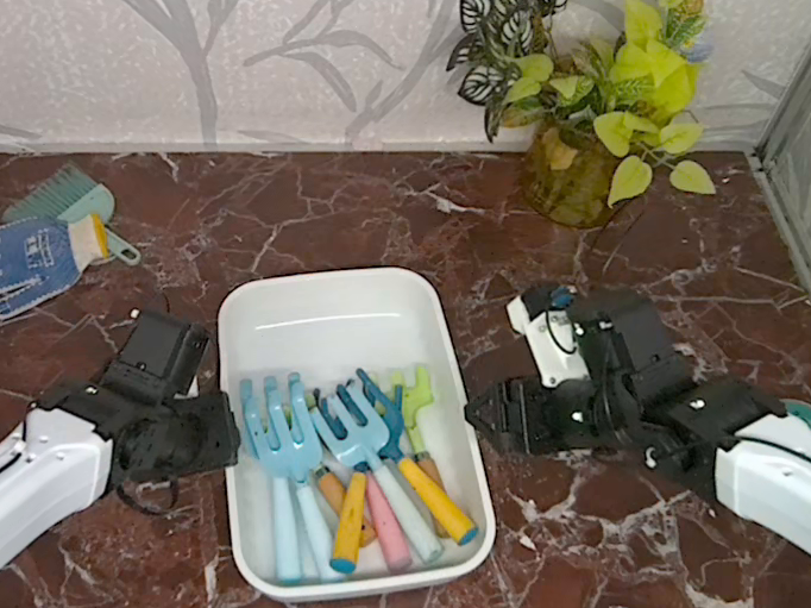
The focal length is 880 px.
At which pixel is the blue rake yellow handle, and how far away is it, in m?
(356, 444), 0.909 m
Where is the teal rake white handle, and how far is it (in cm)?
(420, 526), 86.7 cm
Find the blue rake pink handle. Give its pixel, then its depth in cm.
(395, 556), 85.5 cm
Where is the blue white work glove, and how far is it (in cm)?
(8, 268), 109.8 cm
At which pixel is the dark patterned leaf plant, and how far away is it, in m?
(498, 25), 1.057 m
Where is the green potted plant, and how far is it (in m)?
(603, 120), 0.947 m
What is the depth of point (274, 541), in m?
0.87
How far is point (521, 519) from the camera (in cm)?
90.1
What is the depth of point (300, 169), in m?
1.21
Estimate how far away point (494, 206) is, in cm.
116.7
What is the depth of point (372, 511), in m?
0.89
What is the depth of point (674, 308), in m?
1.06
